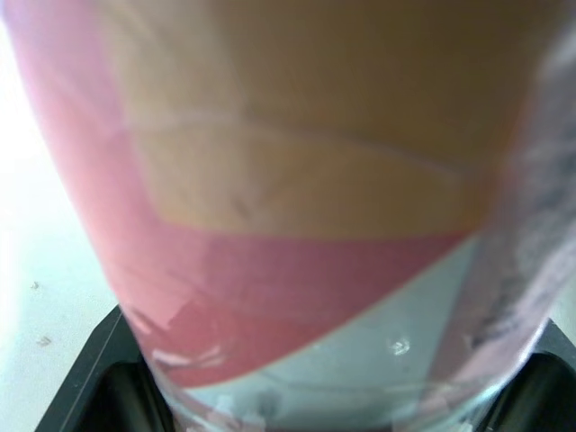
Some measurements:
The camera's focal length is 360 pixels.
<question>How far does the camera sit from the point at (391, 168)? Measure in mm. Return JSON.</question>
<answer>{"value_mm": 114}</answer>
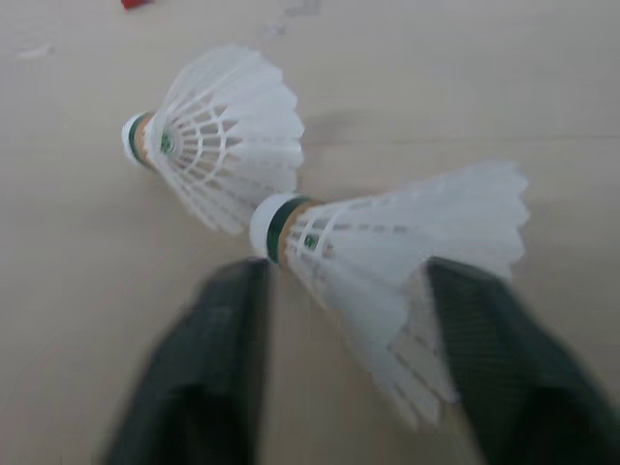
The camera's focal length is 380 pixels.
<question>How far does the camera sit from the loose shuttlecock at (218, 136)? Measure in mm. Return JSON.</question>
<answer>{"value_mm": 158}</answer>
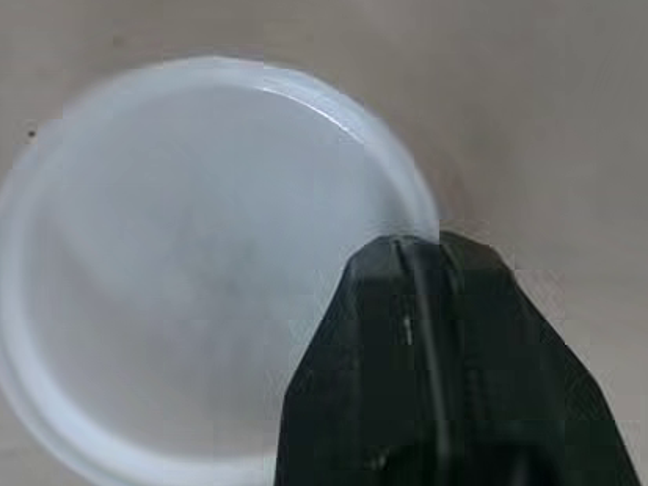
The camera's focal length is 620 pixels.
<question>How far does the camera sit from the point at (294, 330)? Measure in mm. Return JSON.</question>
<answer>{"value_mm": 102}</answer>
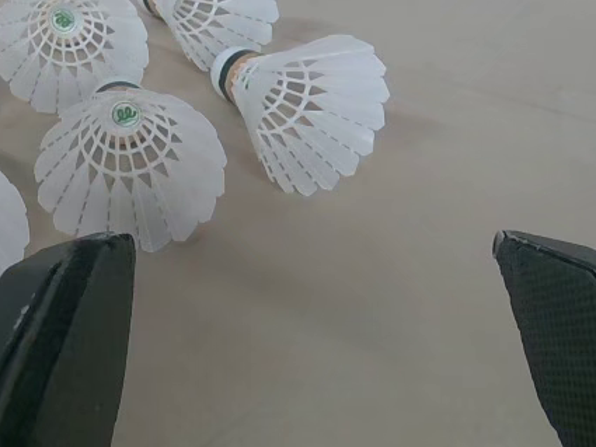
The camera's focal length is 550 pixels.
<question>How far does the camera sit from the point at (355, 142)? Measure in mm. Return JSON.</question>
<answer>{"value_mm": 212}</answer>
